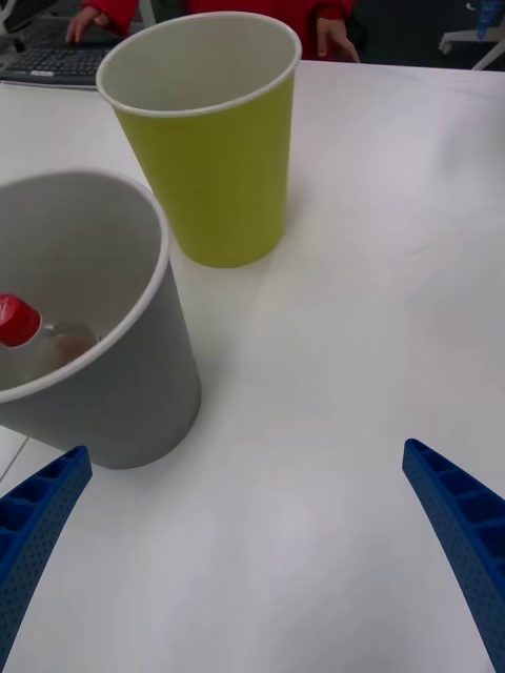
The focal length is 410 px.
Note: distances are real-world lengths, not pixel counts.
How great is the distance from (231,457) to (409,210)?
1.344ft

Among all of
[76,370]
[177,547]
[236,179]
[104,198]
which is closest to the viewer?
[76,370]

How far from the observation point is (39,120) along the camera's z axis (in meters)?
0.80

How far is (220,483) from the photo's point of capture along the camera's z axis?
404 mm

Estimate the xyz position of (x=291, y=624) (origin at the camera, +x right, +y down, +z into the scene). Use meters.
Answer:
(0.034, 0.236, 0.339)

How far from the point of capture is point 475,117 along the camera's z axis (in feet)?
2.17

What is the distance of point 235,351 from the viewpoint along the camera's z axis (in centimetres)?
48.0

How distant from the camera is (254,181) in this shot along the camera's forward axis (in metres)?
0.45

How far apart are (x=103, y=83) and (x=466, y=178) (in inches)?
19.36

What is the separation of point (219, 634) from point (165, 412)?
7.44 inches

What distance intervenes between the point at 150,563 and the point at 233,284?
325mm

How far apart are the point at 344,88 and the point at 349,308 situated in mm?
492

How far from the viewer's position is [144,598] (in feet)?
1.18

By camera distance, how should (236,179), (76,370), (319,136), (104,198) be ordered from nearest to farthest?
(76,370) → (104,198) → (236,179) → (319,136)

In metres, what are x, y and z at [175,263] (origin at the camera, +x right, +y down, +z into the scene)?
(-0.104, -0.103, 0.564)

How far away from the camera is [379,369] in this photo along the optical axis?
449 mm

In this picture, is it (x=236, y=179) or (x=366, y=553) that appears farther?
(x=236, y=179)

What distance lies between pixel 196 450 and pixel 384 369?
0.22 meters

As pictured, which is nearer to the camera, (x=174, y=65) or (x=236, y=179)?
(x=236, y=179)

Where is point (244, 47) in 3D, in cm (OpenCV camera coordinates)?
(-0.8, -33.9, 47.6)

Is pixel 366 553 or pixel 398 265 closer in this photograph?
pixel 366 553

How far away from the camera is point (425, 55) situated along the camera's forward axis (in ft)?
7.40

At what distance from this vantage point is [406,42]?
7.718 feet
